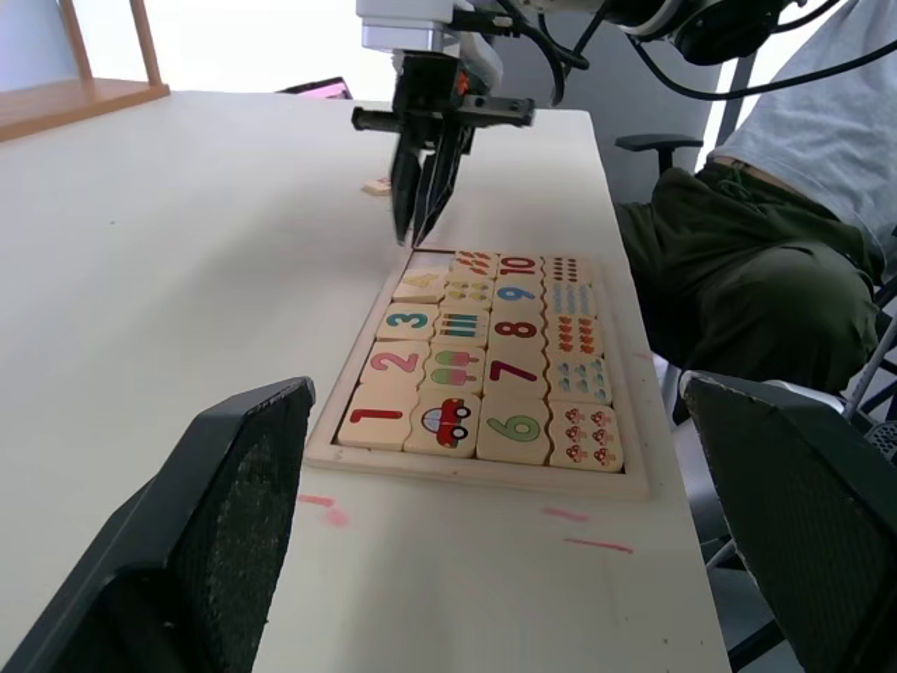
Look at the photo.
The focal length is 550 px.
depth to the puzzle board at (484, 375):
10.0 inches
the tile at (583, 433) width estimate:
1.1 inches
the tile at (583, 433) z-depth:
8.8 inches
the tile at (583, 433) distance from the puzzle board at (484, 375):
2.1 inches
